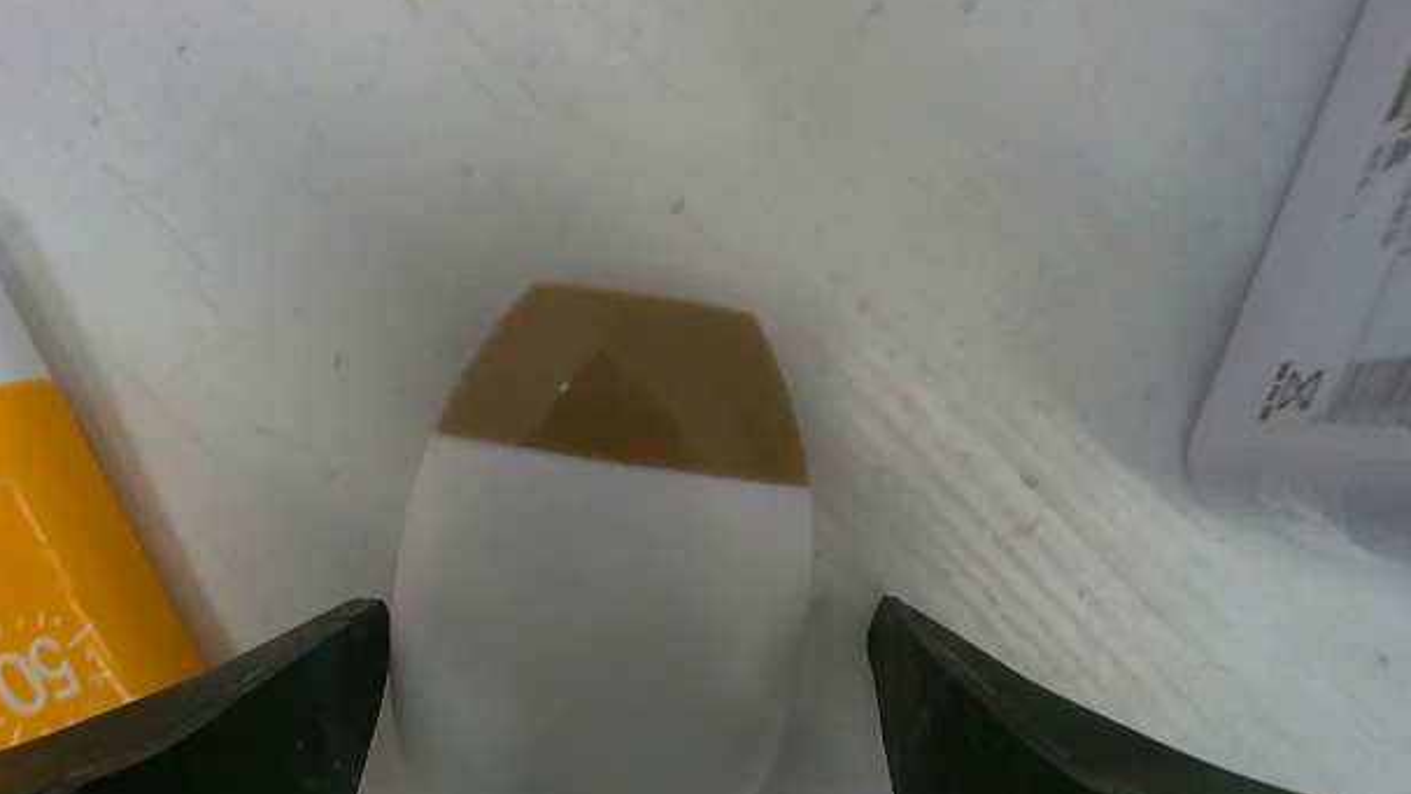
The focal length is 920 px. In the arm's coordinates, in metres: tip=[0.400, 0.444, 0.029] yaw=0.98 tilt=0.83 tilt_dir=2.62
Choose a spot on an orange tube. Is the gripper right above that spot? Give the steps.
Orange tube: pixel (15, 594)
Spot straight below the gripper: (628, 627)
Gap right in the image ≈ -0.093 m
Gap up in the image ≈ 0.006 m
Image right, in the arm's axes = (cos(yaw), sin(yaw)) = (cos(0.98), sin(0.98)) = (0.557, 0.830)
Image up, in the arm's axes = (-sin(yaw), cos(yaw)) = (-0.830, 0.557)
Move = gap right * image right + gap up * image up = -0.093 * (0.557, 0.830) + 0.006 * (-0.830, 0.557) = (-0.057, -0.074) m
New position = tip + move = (0.400, 0.444) + (-0.057, -0.074) = (0.343, 0.370) m
Length of the move = sqrt((-0.057)^2 + (-0.074)^2) = 0.093 m
Lined up (within 0.02 m)? 0.093 >= 0.02, so no
